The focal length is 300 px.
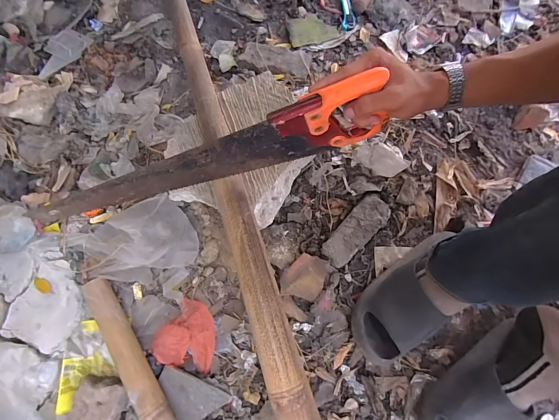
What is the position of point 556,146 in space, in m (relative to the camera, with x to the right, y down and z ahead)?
(0.594, -0.136, 0.646)

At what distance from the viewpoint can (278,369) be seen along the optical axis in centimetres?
38.5

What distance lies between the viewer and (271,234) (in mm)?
583

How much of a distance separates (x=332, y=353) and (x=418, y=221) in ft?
0.98

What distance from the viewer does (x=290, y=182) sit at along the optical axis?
58.2cm

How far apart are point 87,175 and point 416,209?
0.68 m

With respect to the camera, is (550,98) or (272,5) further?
(272,5)

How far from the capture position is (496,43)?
727 millimetres

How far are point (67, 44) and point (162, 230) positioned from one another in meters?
0.51

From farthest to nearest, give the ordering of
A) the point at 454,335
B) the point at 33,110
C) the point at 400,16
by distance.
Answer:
1. the point at 400,16
2. the point at 33,110
3. the point at 454,335

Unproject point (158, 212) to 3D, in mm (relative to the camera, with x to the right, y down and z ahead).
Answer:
(-238, 5, 594)

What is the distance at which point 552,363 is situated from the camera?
0.42m

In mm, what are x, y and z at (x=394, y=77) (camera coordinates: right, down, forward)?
(134, -154, 351)

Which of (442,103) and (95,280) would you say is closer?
(442,103)

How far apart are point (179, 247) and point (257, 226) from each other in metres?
0.15

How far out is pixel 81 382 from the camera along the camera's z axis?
54.1cm

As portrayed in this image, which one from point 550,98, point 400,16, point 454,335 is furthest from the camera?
point 400,16

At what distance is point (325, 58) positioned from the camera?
0.71 metres

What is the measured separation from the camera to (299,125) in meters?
0.38

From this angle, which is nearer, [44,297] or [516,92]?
[516,92]

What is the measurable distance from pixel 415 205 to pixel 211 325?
1.489ft

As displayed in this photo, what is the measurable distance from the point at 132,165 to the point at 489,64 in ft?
2.07

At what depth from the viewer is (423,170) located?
62.3 cm
